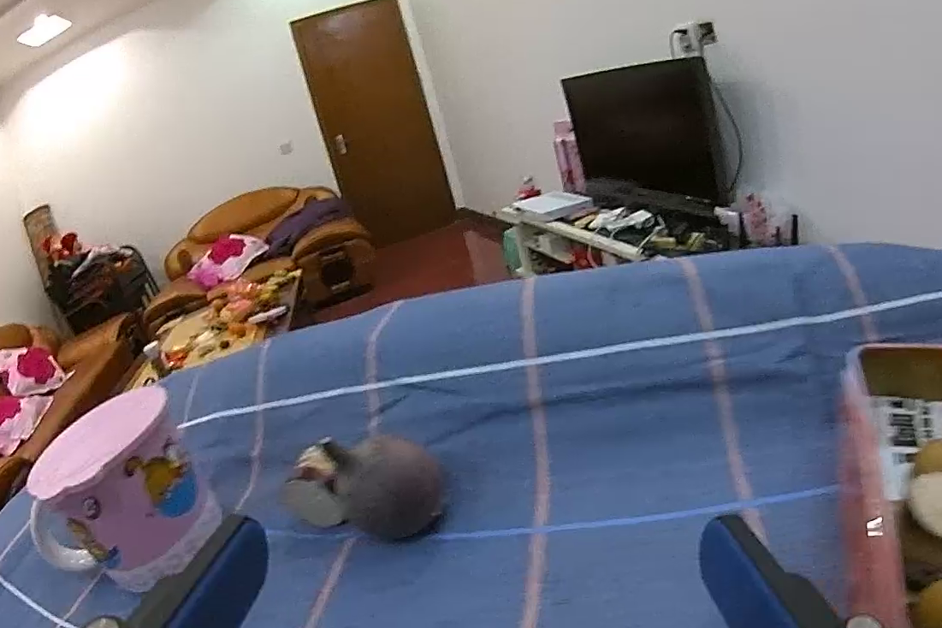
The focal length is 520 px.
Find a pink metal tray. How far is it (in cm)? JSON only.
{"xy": [850, 470], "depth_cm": 16.6}
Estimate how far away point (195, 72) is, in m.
3.150
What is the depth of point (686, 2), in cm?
123.0
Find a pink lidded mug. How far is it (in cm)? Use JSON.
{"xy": [116, 490], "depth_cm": 20.5}
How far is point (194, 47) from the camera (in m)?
3.071
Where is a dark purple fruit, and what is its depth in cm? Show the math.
Position in the image: (396, 486)
Opposite edges: (372, 435), (411, 537)
Span in the image = sqrt((411 - 372)**2 + (537 - 435)**2) = 109 px
Physical span ~ 4.8 cm
Depth = focal length * physical span / span in the image = 520 * 4.8 / 109 = 22.9 cm
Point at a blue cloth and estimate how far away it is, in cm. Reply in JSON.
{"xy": [582, 402], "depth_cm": 25.0}
